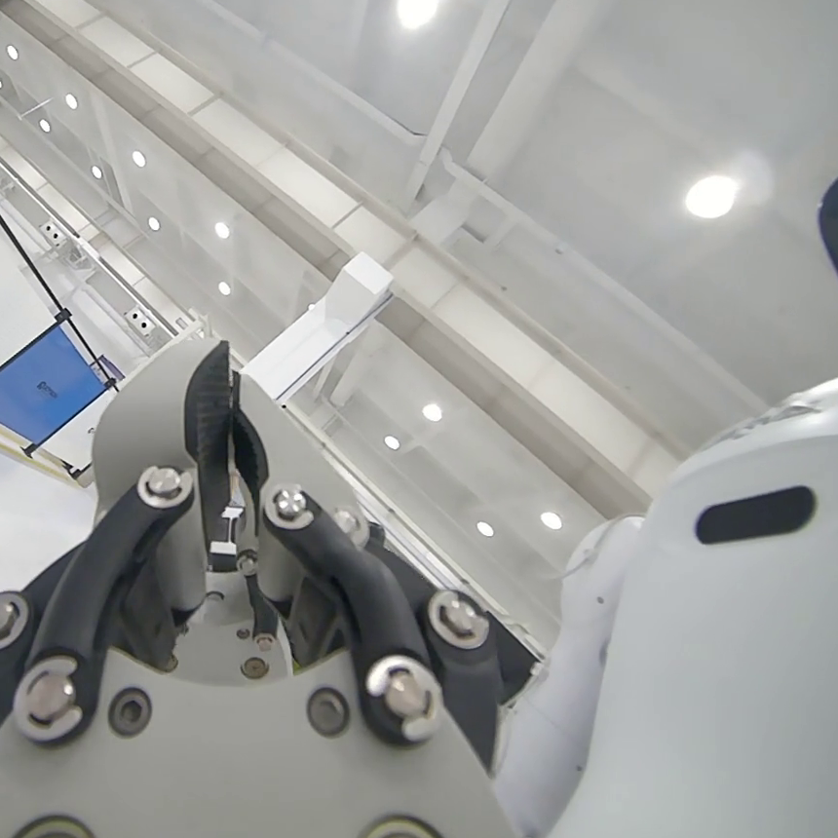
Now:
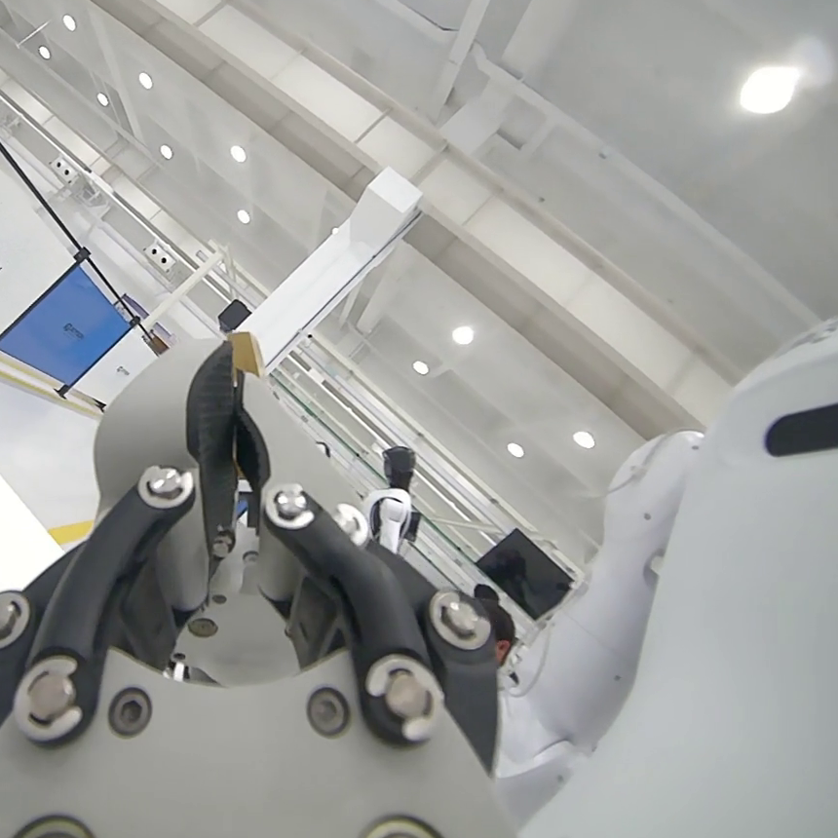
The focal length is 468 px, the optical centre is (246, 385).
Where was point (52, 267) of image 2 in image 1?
[31, 325]
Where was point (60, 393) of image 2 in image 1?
[27, 452]
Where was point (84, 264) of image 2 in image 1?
[64, 324]
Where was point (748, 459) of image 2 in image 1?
[682, 546]
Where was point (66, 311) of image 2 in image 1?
[41, 369]
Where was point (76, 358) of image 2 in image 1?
[47, 417]
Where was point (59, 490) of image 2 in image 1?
[16, 555]
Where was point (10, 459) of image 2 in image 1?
out of view
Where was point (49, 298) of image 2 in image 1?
[25, 356]
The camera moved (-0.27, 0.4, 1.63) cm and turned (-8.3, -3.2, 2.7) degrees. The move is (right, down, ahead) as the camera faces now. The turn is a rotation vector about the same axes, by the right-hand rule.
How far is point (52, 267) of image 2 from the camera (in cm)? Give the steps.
Match in image 1: (31, 325)
Lens distortion: small
Without the rotation = (31, 325) rotated by (8.3, 3.2, -2.7) degrees = (52, 266)
Shift in y = 266 - 267 = -1 px, too small to triangulate
Depth ≈ 330.1 cm
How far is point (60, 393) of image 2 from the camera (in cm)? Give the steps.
Match in image 1: (27, 452)
Lens distortion: small
Without the rotation = (27, 452) rotated by (8.3, 3.2, -2.7) degrees = (62, 392)
Shift in x = 62 - 60 = 2 px, too small to triangulate
Depth ≈ 446.1 cm
